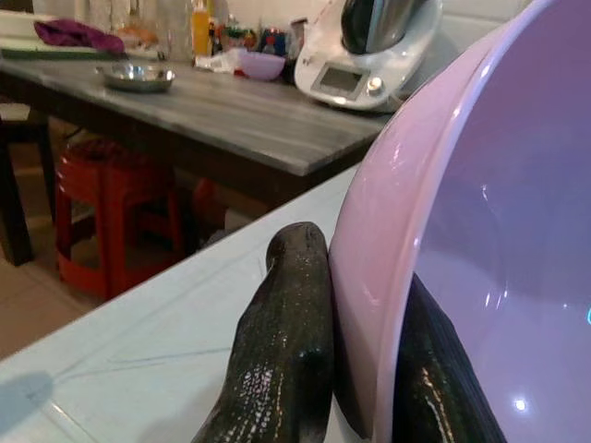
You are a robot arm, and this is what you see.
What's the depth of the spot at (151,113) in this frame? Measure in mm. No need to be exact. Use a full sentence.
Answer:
In this image, the depth of the spot at (151,113) is roughly 637 millimetres.
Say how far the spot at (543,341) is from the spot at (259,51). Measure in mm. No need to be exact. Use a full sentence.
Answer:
distance from the spot at (543,341) to the spot at (259,51) is roughly 1225 millimetres
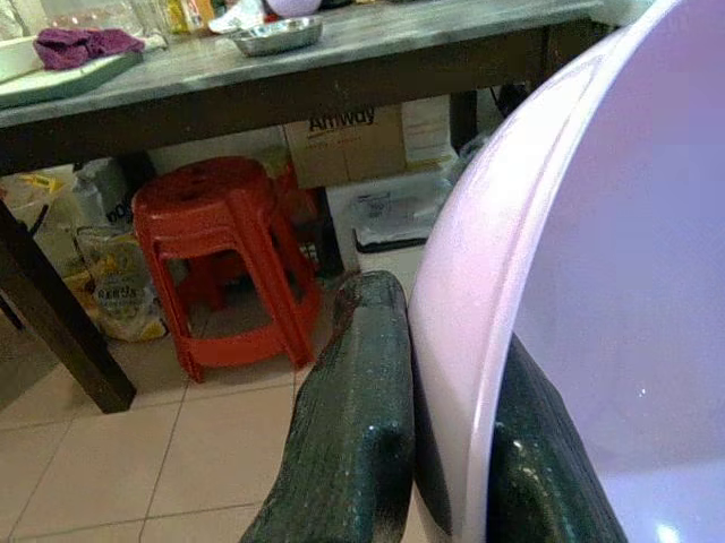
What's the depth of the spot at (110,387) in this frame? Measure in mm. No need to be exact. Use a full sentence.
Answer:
In this image, the depth of the spot at (110,387) is roughly 1089 millimetres.
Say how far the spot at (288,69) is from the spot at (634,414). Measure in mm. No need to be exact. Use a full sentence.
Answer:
distance from the spot at (288,69) to the spot at (634,414) is roughly 667 millimetres
